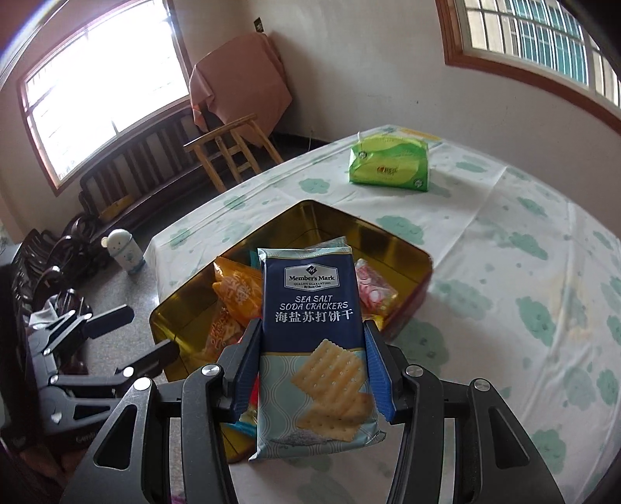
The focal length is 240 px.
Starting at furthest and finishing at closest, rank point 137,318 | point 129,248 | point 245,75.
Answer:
1. point 245,75
2. point 129,248
3. point 137,318

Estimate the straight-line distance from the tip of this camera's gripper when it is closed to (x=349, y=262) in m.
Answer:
0.043

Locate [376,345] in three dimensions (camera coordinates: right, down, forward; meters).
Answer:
(0.028, 0.035, 0.096)

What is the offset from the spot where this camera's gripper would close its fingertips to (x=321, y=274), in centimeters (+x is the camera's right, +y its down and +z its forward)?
(0.5, -3.0, 0.2)

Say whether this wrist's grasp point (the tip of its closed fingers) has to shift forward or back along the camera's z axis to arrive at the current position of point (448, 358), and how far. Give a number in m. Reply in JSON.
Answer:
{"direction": "forward", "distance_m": 0.044}

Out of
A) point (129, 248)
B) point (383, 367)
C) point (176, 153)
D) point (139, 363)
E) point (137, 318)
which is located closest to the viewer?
point (383, 367)

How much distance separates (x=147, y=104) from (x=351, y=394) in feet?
9.885

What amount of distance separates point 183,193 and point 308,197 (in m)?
1.992

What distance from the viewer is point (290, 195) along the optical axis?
404 millimetres

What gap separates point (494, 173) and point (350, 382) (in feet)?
1.629

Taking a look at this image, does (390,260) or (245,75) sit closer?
(390,260)

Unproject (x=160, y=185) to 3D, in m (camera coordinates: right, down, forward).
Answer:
(-1.500, -0.770, 1.937)

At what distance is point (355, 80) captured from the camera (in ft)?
4.062

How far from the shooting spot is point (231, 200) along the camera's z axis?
44.3 centimetres

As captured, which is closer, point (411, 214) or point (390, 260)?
point (390, 260)

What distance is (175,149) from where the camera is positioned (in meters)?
2.033

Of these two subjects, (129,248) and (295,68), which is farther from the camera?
(295,68)

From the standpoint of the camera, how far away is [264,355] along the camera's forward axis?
0.104 meters

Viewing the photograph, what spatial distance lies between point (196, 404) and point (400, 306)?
0.481 feet

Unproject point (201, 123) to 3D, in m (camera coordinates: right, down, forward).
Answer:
(-1.044, -1.332, 1.815)

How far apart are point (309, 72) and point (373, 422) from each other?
214.0cm

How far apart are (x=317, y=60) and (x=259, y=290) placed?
6.343 feet

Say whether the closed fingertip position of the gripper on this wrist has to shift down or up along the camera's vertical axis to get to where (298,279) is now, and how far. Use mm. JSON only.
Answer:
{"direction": "up", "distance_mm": 28}

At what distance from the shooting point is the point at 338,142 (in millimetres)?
553

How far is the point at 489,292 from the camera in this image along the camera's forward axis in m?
0.203

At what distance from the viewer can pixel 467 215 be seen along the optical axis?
28.6 centimetres

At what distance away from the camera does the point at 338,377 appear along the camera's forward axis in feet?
0.318
